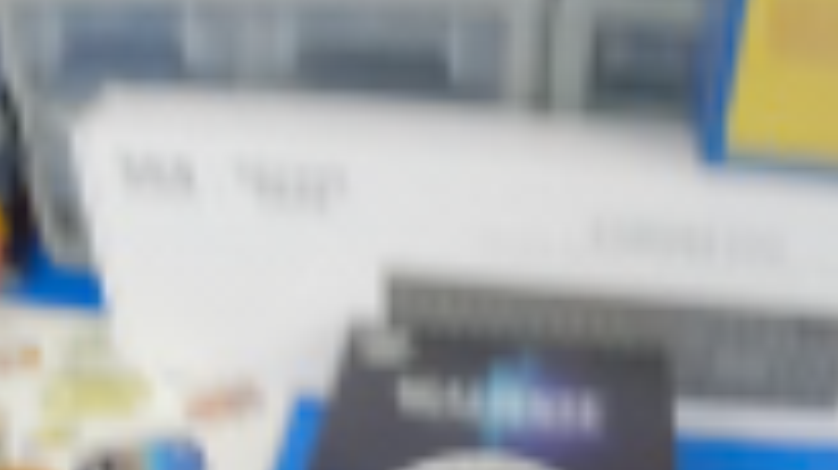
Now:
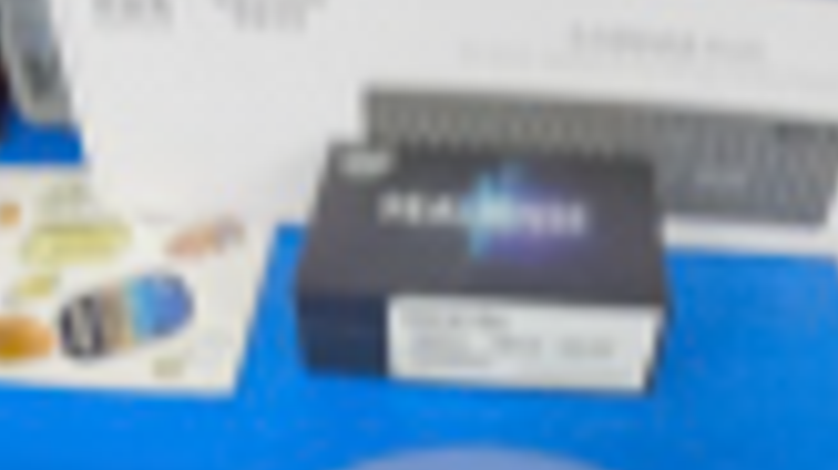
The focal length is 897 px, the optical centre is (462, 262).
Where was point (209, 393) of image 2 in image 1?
out of view
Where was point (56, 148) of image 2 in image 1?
[80, 293]
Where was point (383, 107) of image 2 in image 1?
[403, 292]
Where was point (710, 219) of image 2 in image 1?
[728, 403]
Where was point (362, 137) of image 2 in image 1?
[382, 321]
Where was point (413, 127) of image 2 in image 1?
[433, 313]
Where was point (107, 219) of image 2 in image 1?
[128, 373]
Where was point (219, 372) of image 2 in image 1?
out of view
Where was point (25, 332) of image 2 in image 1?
out of view
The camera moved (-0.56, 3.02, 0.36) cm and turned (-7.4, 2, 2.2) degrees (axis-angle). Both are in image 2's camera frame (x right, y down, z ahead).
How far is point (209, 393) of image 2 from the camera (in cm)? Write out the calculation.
Same point in image 1: out of view, so can't triangulate
Depth ≈ 35.8 cm
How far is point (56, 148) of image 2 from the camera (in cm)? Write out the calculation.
Same point in image 1: (80, 293)
Lens distortion: too large to triangulate
Depth ≈ 47.9 cm
